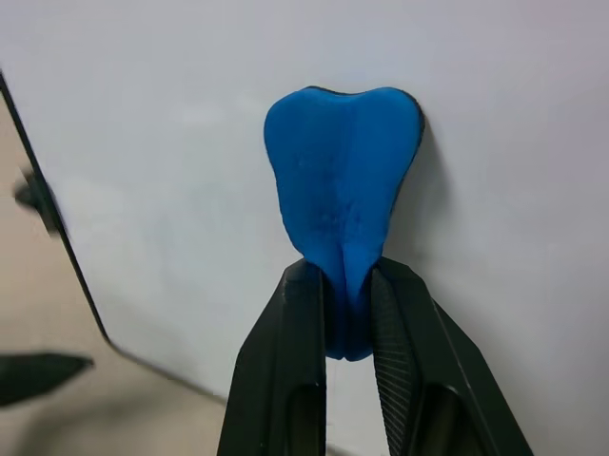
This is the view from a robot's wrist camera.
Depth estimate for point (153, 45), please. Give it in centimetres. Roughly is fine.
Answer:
~10 centimetres
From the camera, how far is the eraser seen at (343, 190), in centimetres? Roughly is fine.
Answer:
~9 centimetres
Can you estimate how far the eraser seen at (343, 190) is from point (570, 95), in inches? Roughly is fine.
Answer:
~2 inches
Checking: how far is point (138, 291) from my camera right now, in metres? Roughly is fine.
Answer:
~0.18 metres
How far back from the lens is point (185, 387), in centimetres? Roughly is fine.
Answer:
~22 centimetres
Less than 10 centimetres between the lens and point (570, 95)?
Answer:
yes
